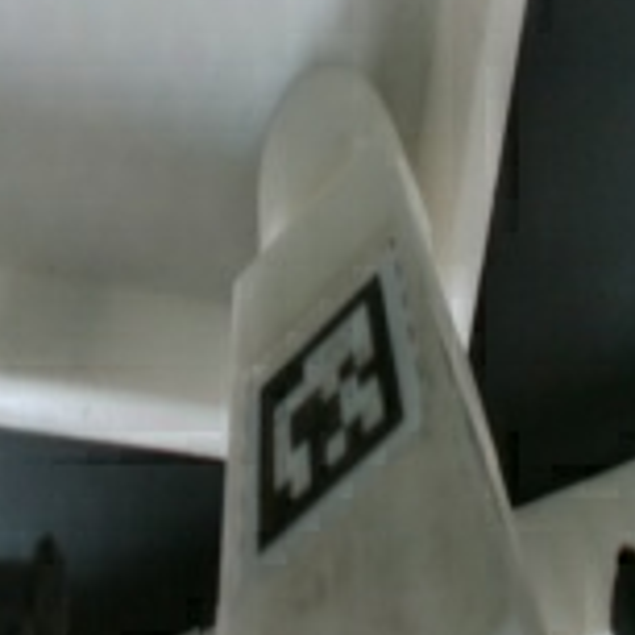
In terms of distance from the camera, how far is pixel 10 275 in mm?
150

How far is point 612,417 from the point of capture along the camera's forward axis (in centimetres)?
18.0

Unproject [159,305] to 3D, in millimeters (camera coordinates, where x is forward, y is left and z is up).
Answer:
(153, 37, 2)

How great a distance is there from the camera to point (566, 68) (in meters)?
0.152

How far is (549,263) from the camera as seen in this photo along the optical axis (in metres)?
0.166

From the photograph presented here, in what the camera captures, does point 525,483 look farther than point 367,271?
Yes

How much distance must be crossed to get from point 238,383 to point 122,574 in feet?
0.297

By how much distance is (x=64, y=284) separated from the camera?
15.0 centimetres

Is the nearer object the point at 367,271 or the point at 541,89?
the point at 367,271

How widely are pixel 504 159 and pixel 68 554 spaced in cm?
12.4

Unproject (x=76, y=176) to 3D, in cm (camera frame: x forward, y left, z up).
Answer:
(14.3, 5.4, 1.8)

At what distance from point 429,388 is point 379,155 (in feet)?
0.135

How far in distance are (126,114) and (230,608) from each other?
8.3 centimetres

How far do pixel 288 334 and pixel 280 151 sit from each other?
1.81 inches

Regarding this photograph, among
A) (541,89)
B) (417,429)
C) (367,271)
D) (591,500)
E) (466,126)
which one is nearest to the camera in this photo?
(417,429)

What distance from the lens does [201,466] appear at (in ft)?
0.557

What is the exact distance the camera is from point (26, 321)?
0.467 feet

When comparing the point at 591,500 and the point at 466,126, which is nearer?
the point at 466,126

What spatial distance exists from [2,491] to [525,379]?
135 mm

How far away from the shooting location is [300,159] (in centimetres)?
13.7

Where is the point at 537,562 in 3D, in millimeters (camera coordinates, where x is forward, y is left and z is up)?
(173, -56, -35)

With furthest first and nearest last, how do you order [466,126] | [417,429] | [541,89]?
[541,89] > [466,126] > [417,429]

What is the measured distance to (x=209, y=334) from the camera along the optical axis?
0.503 ft
